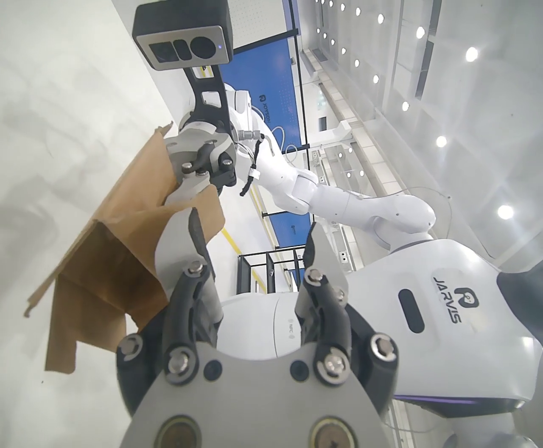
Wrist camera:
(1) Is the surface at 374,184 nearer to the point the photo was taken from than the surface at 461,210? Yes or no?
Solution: no
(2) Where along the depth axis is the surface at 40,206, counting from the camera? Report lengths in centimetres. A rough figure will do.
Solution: about 21 centimeters
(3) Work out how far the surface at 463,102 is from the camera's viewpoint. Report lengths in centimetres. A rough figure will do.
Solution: about 285 centimeters
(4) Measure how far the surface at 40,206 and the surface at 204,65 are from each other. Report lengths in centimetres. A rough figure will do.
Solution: about 24 centimeters
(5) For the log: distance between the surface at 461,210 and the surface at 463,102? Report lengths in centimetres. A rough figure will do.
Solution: about 174 centimeters
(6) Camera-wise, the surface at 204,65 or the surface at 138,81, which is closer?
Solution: the surface at 204,65
